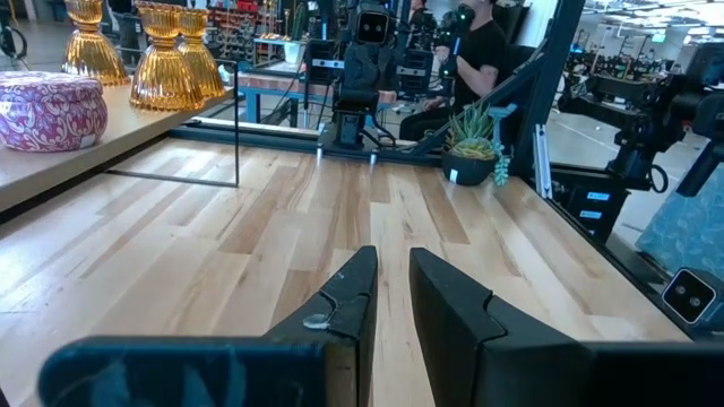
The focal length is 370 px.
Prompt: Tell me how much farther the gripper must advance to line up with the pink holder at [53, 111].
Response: Around 11.8cm.

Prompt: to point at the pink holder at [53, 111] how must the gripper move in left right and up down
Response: Left 19.0cm, up 3.6cm.

